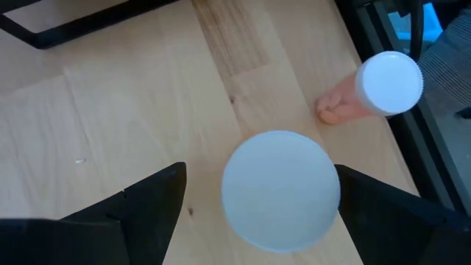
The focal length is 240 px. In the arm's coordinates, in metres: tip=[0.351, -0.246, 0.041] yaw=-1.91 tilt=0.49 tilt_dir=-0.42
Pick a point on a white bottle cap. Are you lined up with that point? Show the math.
White bottle cap: pixel (280, 189)
Spot straight below the gripper: (259, 176)
Error right in the image ~ 0.004 m
Error up in the image ~ -0.004 m
Image right, in the arm's axes = (cos(yaw), sin(yaw)) = (cos(-1.91), sin(-1.91)) = (-0.333, -0.943)
Image up, in the arm's axes = (-sin(yaw), cos(yaw)) = (0.943, -0.333)
Move = error right * image right + error up * image up = 0.004 * (-0.333, -0.943) + (-0.004) * (0.943, -0.333) = (-0.005, -0.002) m
Target = tip + move = (0.351, -0.246) + (-0.005, -0.002) = (0.346, -0.248) m
Length of the move = sqrt((-0.005)**2 + (-0.002)**2) = 0.005 m
Lined up (within 0.02 m)? 0.005 < 0.02, so yes
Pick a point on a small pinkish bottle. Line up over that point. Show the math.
Small pinkish bottle: pixel (382, 84)
Spot straight below the gripper: (259, 176)
Error right in the image ~ 0.047 m
Error up in the image ~ 0.037 m
Image right, in the arm's axes = (cos(yaw), sin(yaw)) = (cos(-1.91), sin(-1.91)) = (-0.333, -0.943)
Image up, in the arm's axes = (-sin(yaw), cos(yaw)) = (0.943, -0.333)
Move = error right * image right + error up * image up = 0.047 * (-0.333, -0.943) + 0.037 * (0.943, -0.333) = (0.019, -0.057) m
Target = tip + move = (0.351, -0.246) + (0.019, -0.057) = (0.370, -0.303) m
Length of the move = sqrt(0.019**2 + (-0.057)**2) = 0.060 m
Already lined up (within 0.02 m)? 0.060 >= 0.02, so no
